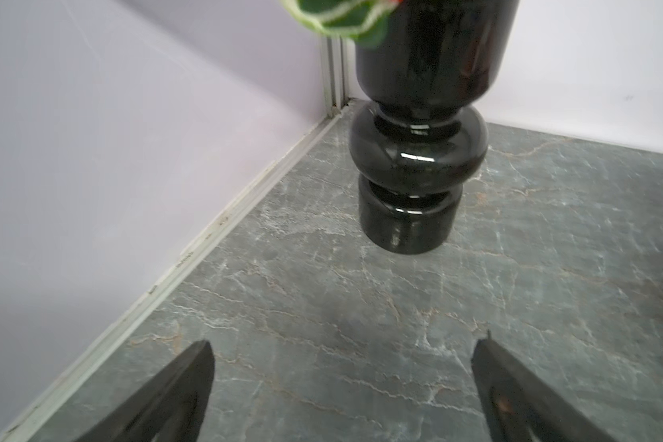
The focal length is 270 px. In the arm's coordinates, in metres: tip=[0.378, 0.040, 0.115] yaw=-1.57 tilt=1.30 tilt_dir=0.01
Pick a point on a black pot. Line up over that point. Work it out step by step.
Black pot: at (418, 134)
Going straight down, the gripper lands at: (345, 423)
Offset right in the image ≈ 0.057 m
Offset up in the image ≈ 0.131 m
Image right, in the arm's axes = (cos(yaw), sin(yaw)) = (cos(-1.57), sin(-1.57)) = (0.001, -1.000)
Image up, in the arm's axes = (-sin(yaw), cos(yaw)) = (1.000, 0.001)
Move = offset right × image right + offset up × image up = 0.057 × (0.001, -1.000) + 0.131 × (1.000, 0.001) = (0.131, -0.057) m
Target = tip + move = (0.378, 0.040) + (0.131, -0.057) = (0.509, -0.017) m
Distance to move = √(0.131² + (-0.057)²) = 0.143 m
Lined up before the move (within 0.02 m)? 0.143 ≥ 0.02, so no
